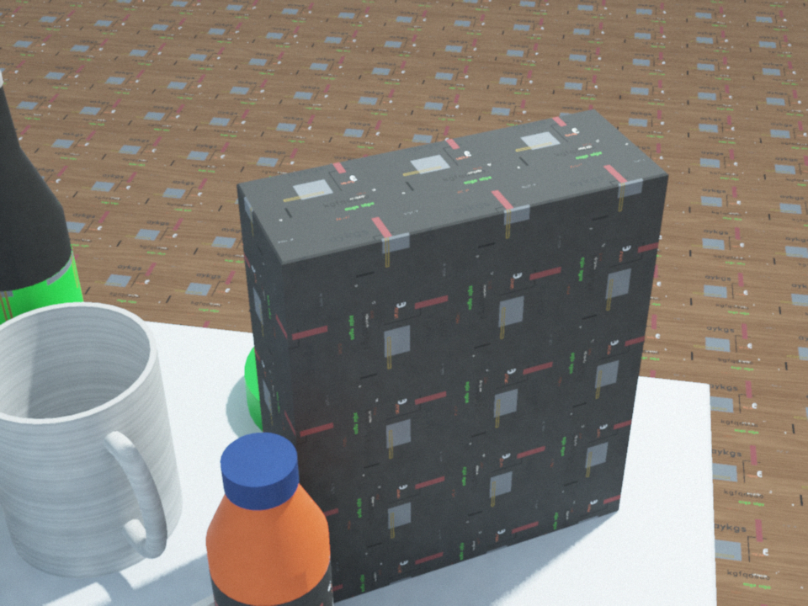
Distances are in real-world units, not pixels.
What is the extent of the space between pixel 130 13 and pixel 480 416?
9.534 ft

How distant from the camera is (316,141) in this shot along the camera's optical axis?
104.31 inches

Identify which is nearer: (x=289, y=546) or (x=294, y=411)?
(x=289, y=546)

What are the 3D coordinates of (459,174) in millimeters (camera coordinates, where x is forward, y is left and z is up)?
(504, -24, 55)

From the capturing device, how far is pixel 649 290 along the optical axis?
21.27 inches

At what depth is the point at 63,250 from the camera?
0.610m

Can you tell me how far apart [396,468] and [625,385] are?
0.393ft

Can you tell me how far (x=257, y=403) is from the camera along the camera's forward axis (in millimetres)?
670

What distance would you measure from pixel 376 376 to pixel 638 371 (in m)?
0.140

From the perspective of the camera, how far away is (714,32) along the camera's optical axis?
10.158 ft

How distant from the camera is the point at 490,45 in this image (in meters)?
3.040

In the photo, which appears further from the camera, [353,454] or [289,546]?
[353,454]

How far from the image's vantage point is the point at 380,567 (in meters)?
0.579

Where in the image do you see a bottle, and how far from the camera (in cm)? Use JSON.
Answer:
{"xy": [267, 530], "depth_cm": 46.3}

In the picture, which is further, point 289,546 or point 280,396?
point 280,396

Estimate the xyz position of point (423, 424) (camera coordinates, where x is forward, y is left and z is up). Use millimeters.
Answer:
(533, -9, -55)

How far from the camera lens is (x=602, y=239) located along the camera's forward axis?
51.0 centimetres

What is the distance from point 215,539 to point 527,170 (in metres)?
0.201
